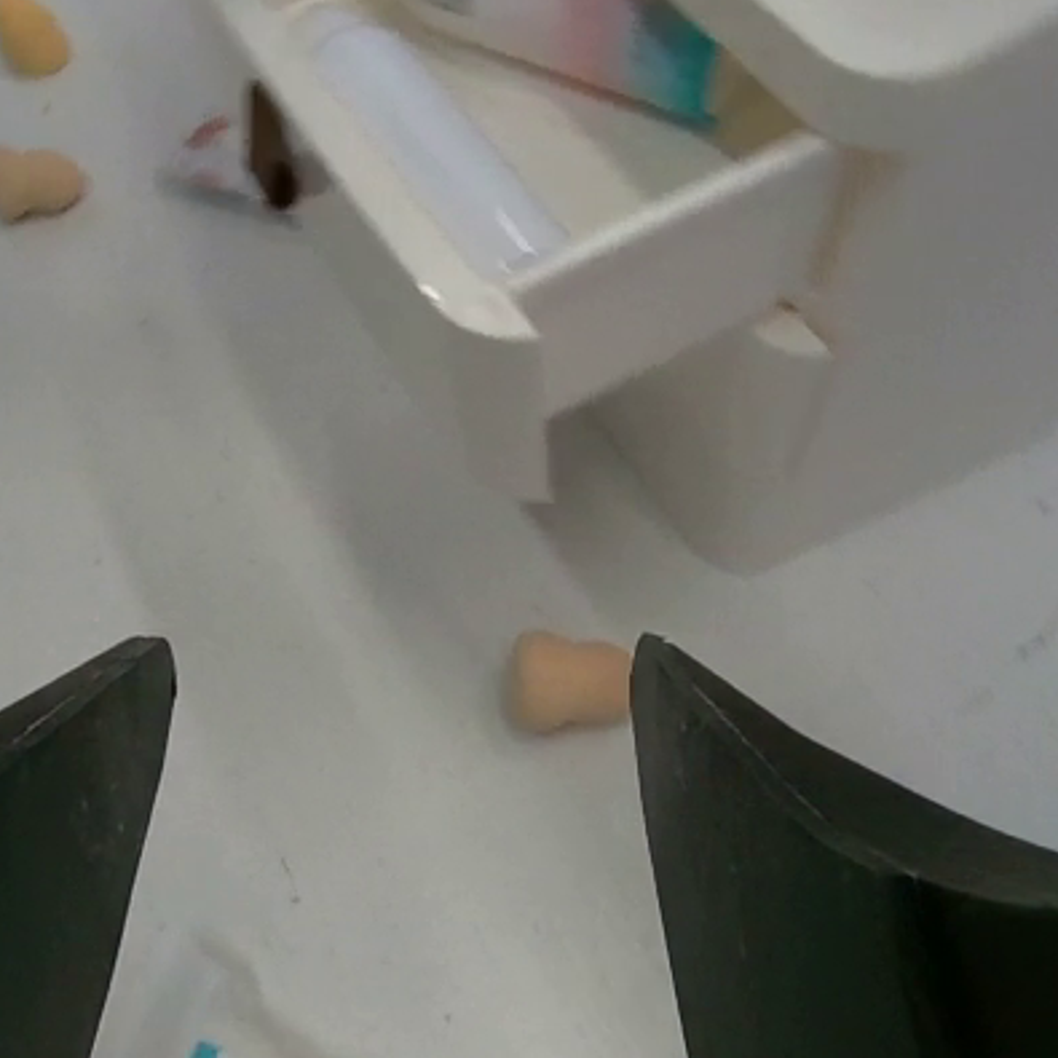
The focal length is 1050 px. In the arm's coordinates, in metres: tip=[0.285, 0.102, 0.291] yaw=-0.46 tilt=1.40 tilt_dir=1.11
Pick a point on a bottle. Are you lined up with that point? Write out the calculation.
Bottle: at (462, 180)
Spot straight below the gripper: (415, 959)
Offset right in the picture ~ 0.012 m
Offset up in the picture ~ 0.188 m
Picture right, in the arm's axes = (cos(yaw), sin(yaw)) = (cos(-0.46), sin(-0.46)) = (0.896, -0.444)
Picture up, in the arm's axes = (-sin(yaw), cos(yaw)) = (0.444, 0.896)
Move = offset right * picture right + offset up * picture up = 0.012 * (0.896, -0.444) + 0.188 * (0.444, 0.896) = (0.094, 0.163) m
Goal = tip + move = (0.285, 0.102) + (0.094, 0.163) = (0.379, 0.265) m
Length of the move = sqrt(0.094**2 + 0.163**2) = 0.188 m
Lined up (within 0.02 m)? 0.188 >= 0.02, so no
